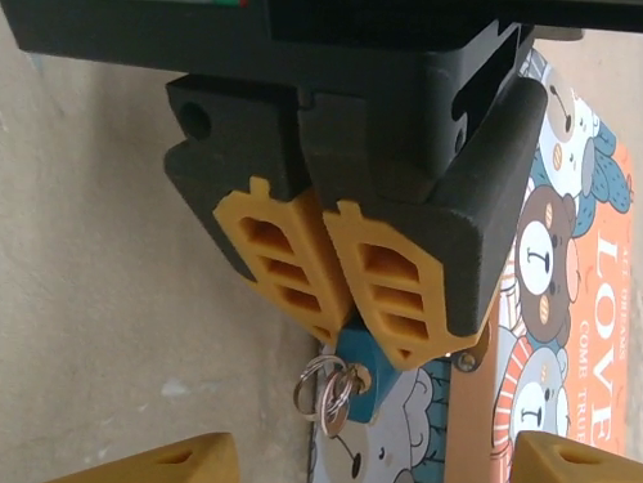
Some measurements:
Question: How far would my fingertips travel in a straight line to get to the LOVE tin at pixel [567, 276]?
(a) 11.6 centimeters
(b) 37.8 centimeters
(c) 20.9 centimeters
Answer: (a)

